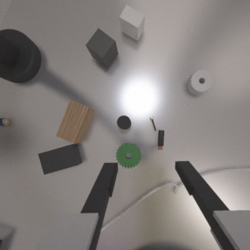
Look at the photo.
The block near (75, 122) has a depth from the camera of 23 cm.
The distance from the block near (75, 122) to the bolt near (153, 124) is 14 cm.
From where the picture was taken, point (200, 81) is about 23 cm away.
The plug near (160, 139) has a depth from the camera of 23 cm.
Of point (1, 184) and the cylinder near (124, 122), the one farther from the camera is point (1, 184).
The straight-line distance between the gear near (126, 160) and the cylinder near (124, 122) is 7 cm.
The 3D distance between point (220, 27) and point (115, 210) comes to 41 cm.
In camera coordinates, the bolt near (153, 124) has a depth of 24 cm.
